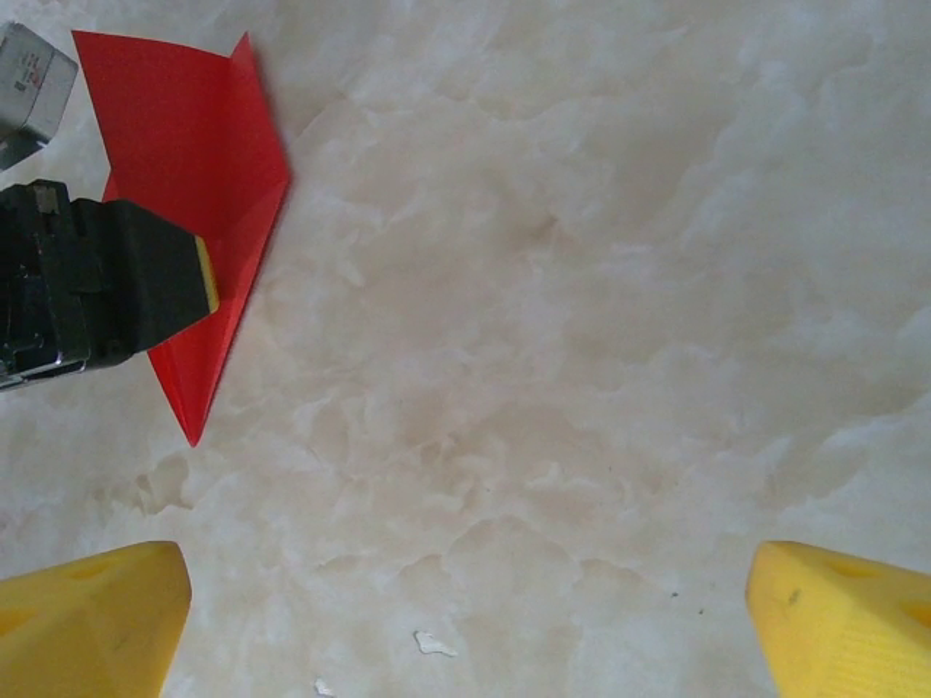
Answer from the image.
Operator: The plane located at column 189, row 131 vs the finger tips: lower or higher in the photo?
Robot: higher
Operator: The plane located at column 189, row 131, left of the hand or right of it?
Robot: left
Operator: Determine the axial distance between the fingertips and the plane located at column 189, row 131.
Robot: 9.4 in
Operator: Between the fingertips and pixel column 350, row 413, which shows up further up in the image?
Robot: pixel column 350, row 413
